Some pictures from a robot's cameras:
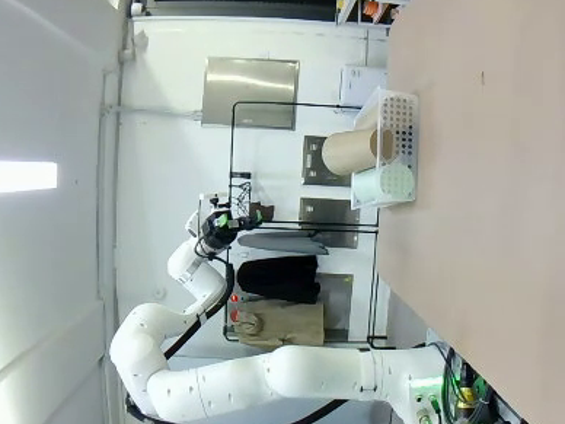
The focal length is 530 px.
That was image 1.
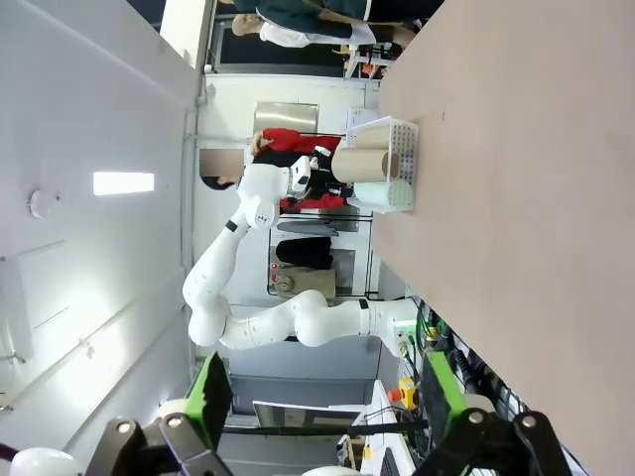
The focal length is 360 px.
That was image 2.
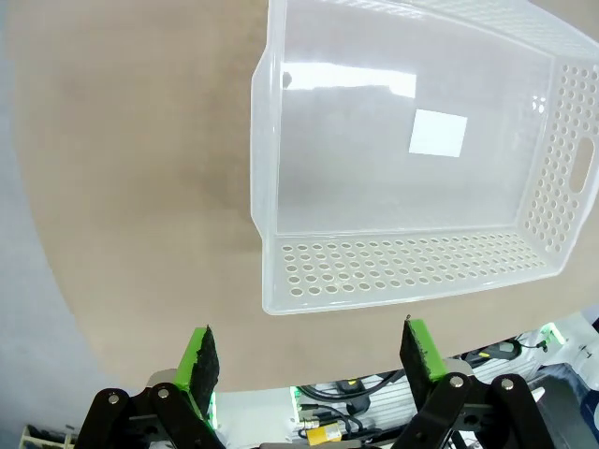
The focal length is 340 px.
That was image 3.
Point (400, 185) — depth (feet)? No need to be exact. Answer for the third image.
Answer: It's about 1 foot away.
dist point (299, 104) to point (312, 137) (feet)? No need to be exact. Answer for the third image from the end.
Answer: My estimate is 1 foot.
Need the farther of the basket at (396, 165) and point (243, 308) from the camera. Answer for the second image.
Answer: The more distant is point (243, 308).
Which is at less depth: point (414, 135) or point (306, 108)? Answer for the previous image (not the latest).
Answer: Point (414, 135).
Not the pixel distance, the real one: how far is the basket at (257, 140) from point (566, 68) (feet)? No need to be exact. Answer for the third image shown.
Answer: Looks like 1 foot.
